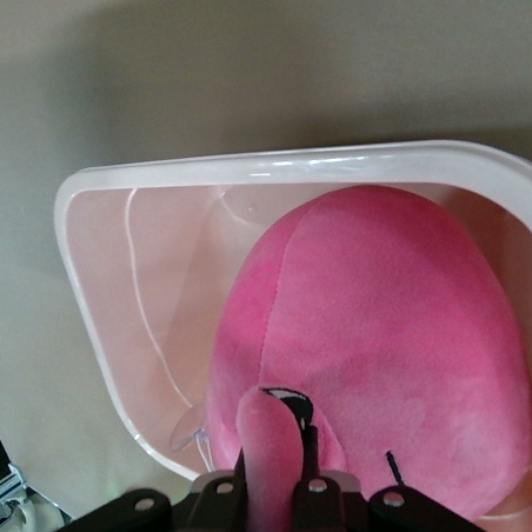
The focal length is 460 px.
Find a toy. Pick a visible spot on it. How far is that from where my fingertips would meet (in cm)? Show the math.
Where the fingertips would meet: at (282, 450), depth ≈ 16.4 cm
Toy: at (266, 441), depth ≈ 12.5 cm
Forward = object depth − fingertip depth = 12.5 − 16.4 = -3.9 cm
Right of the fingertips ≈ -0.2 cm
Down from the fingertips ≈ -1.6 cm
Straight-line distance = √(forward² + right² + down²) = √((-3.9)² + (-0.2)² + (-1.6)²) = 4.2 cm
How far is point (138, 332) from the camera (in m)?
0.362
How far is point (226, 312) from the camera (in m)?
0.192
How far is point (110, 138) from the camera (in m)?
0.462
